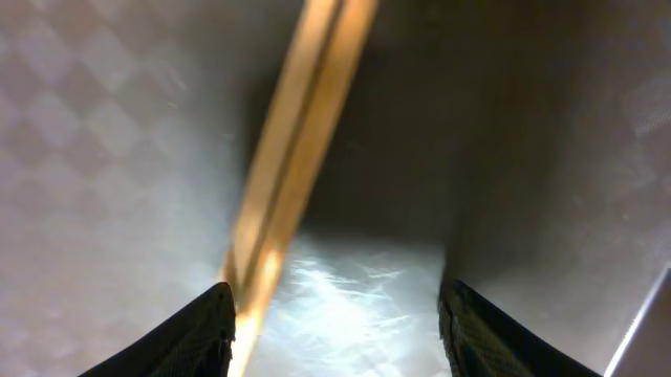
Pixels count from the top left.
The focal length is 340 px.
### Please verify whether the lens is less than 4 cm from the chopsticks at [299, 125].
Nope.

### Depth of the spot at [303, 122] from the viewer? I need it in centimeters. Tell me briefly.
8.9 cm, roughly.

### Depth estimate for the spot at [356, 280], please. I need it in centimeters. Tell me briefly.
The spot at [356, 280] sits about 10.2 cm away.

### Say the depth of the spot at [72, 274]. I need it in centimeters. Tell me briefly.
11.0 cm or so.

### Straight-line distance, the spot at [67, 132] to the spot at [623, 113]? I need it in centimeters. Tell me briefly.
~14.7 cm

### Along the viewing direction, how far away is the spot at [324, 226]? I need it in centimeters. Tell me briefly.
That's 9.7 cm.

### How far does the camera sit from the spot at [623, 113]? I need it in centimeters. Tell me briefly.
Estimated at 8.2 cm.

